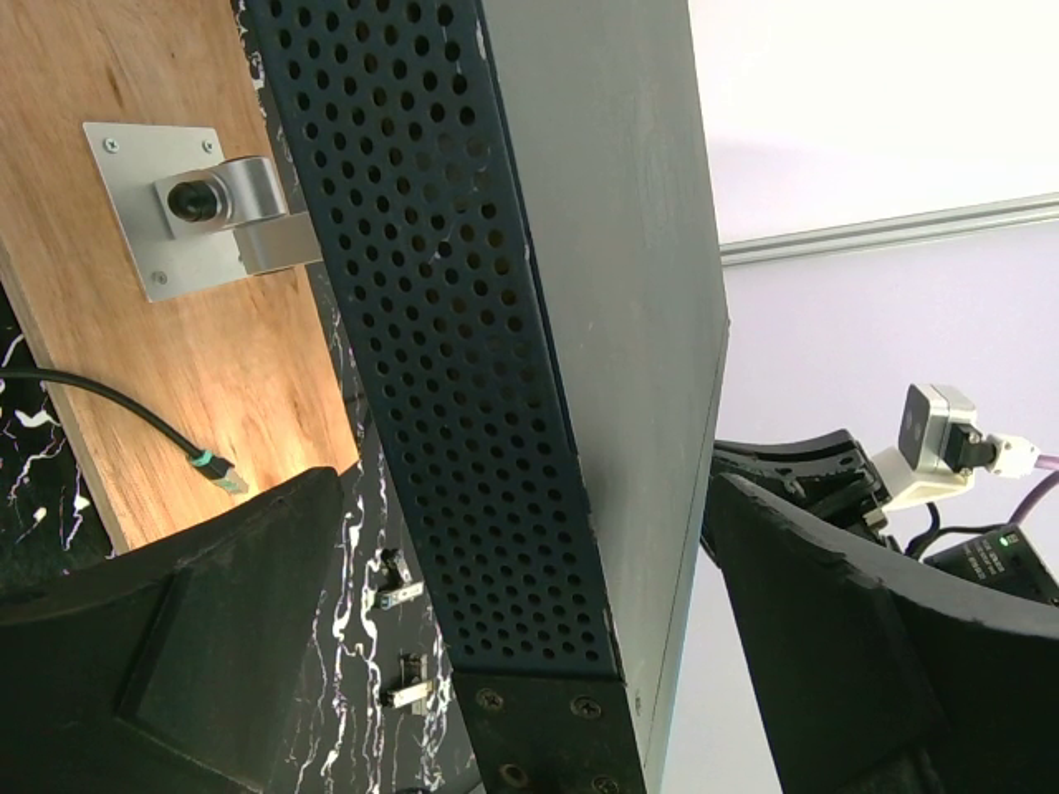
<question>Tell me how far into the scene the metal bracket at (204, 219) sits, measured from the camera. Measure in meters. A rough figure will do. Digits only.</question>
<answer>0.37</answer>
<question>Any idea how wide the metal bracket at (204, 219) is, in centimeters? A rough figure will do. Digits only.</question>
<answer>9</answer>
